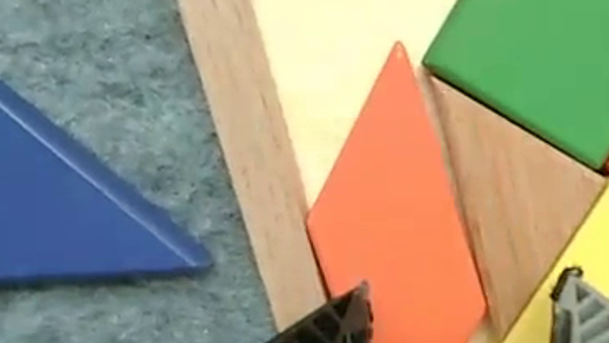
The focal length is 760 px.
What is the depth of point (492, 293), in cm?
13.5
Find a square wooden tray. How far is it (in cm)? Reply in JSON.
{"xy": [195, 12], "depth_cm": 12.3}
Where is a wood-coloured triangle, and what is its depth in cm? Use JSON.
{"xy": [515, 200], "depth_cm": 13.1}
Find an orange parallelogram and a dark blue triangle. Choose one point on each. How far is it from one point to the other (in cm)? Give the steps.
Orange parallelogram: pixel (397, 232), depth ≈ 13.2 cm
Dark blue triangle: pixel (19, 200), depth ≈ 12.7 cm
Gap across the image ≈ 6.3 cm
Depth gap = 13.2 - 12.7 = 0.5 cm
Straight-line distance = √(gap across the image² + depth gap²) = √(6.3² + 0.5²) = 6.3 cm
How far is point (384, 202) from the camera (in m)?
0.13
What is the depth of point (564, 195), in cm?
13.1
